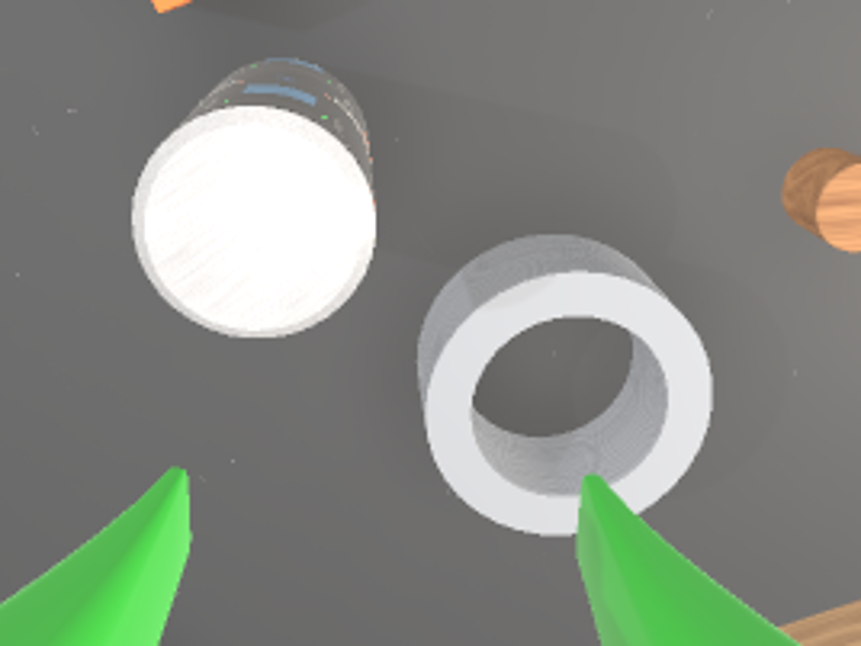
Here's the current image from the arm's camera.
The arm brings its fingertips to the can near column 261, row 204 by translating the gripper 3.4cm to the left, 2.4cm up and 11.0cm forward.
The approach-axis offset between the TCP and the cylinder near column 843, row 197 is 21.1cm.
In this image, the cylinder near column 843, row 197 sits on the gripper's right.
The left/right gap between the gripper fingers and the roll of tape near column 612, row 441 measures 9.0cm to the right.
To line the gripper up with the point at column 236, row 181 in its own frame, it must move 3.1cm up.
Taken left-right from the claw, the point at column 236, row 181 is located 4.1cm to the left.
